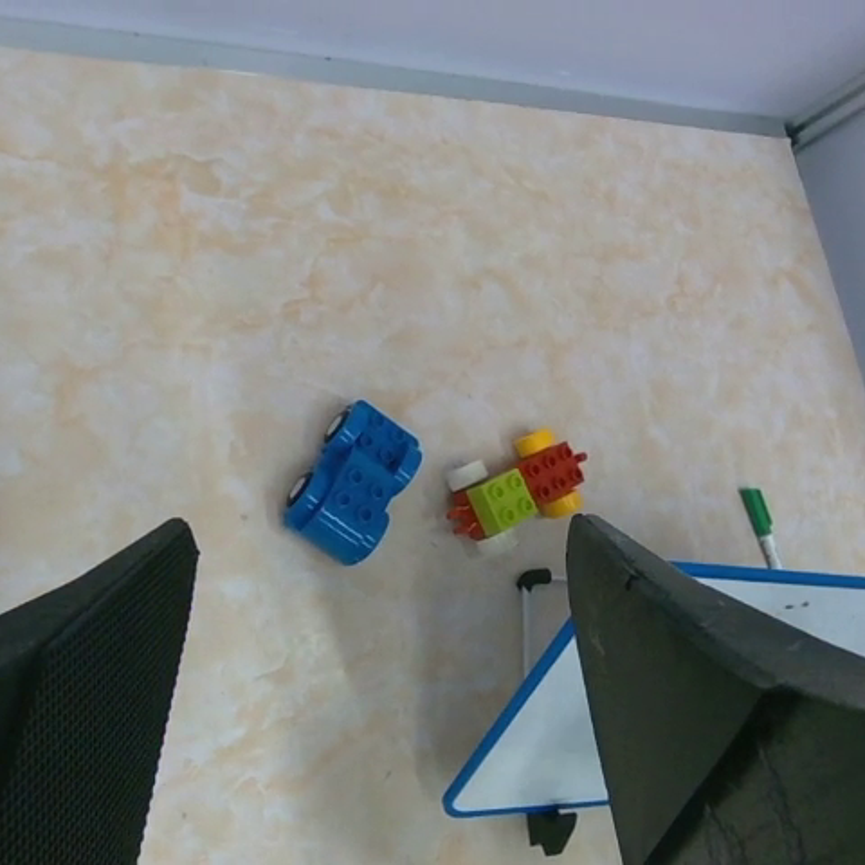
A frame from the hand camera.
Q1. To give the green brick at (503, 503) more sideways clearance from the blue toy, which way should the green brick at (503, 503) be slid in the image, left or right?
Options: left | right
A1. right

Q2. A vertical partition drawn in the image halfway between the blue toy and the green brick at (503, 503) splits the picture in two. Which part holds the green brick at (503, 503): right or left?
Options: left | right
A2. right

